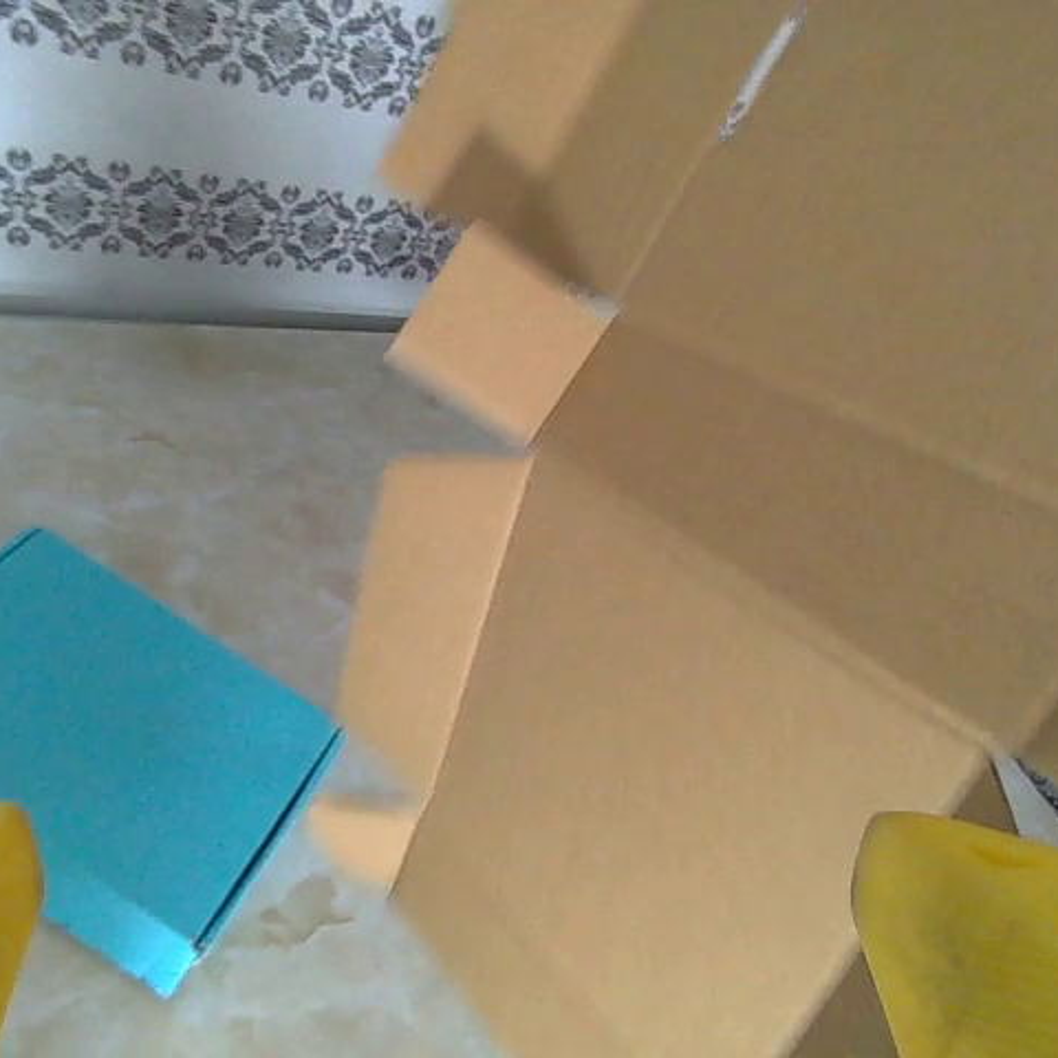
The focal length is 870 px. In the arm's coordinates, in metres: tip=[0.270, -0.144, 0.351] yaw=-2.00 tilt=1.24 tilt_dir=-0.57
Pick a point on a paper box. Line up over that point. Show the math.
Paper box: at (818, 545)
Going straight down, the gripper lands: below the image
Error right in the image ≈ 0.108 m
Error up in the image ≈ 0.105 m
Image right, in the arm's axes = (cos(yaw), sin(yaw)) = (cos(-2.00), sin(-2.00)) = (-0.416, -0.909)
Image up, in the arm's axes = (-sin(yaw), cos(yaw)) = (0.909, -0.416)
Move = error right × image right + error up × image up = 0.108 × (-0.416, -0.909) + 0.105 × (0.909, -0.416) = (0.051, -0.142) m
Target = tip + move = (0.270, -0.144) + (0.051, -0.142) = (0.321, -0.286) m
Distance to move = √(0.051² + (-0.142)²) = 0.151 m
Lined up to begin with (within 0.02 m)? 0.151 ≥ 0.02, so no
